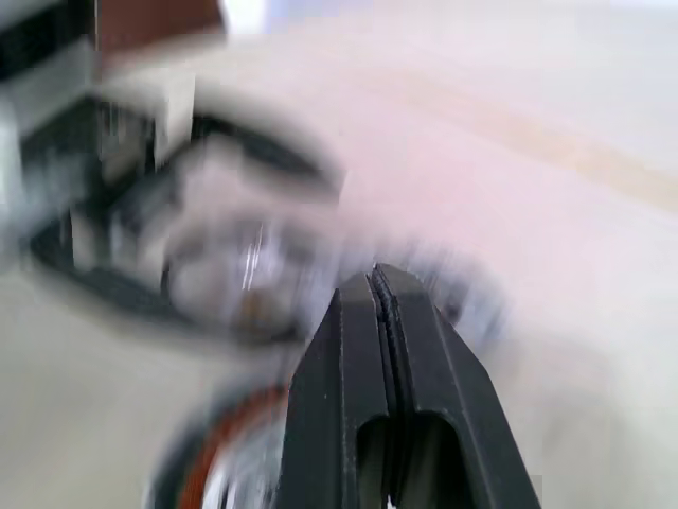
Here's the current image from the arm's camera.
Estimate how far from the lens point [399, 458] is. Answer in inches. 2.4 in.
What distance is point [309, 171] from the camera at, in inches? 7.8 in.
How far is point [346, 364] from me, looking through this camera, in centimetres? 6.2 cm.
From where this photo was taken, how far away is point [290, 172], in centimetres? 19.4 cm.
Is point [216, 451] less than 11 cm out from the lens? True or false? False.
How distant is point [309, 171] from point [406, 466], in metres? 0.155 m.
